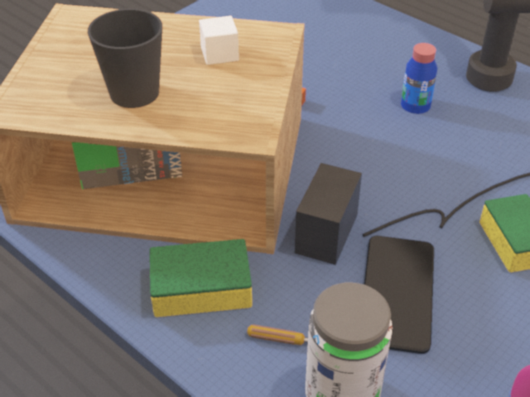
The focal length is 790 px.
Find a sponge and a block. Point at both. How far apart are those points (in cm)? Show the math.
Sponge: pixel (509, 229), depth ≈ 91.1 cm
Block: pixel (327, 213), depth ≈ 88.3 cm
Gap in the image plane ≈ 21.4 cm
Depth gap = 91.1 - 88.3 = 2.8 cm
Distance = sqrt(gap in the image plane^2 + depth gap^2) = sqrt(21.4^2 + 2.8^2) = 21.6 cm
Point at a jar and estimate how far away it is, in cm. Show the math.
Location: (348, 342)
Opposite edges: (308, 338), (389, 343)
Apparent size = sqrt((389 - 308)^2 + (343 - 338)^2) = 81 px
Physical size ≈ 7.3 cm
Distance = focal length * physical size / apparent size = 790 * 7.3 / 81 = 71.2 cm
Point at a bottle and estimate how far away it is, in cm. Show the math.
Location: (420, 79)
Opposite edges: (414, 113), (425, 43)
Apparent size = sqrt((425 - 414)^2 + (113 - 43)^2) = 71 px
Physical size ≈ 10.2 cm
Distance = focal length * physical size / apparent size = 790 * 10.2 / 71 = 113.5 cm
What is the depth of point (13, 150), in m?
0.95
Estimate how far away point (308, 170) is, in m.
1.04
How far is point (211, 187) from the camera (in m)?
1.01
